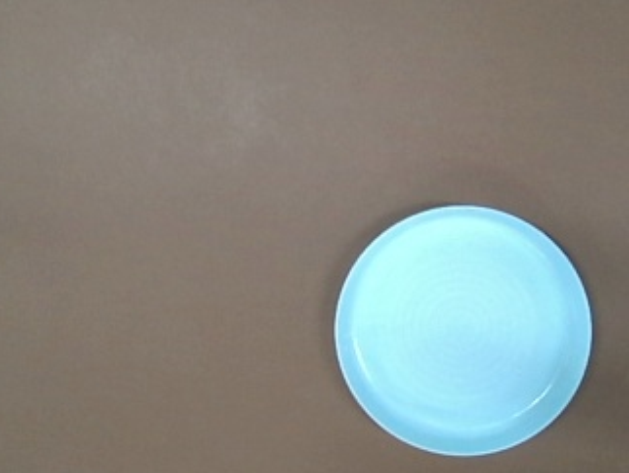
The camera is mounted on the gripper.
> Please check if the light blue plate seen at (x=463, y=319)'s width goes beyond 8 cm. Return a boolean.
true
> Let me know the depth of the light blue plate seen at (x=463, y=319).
56.6 cm
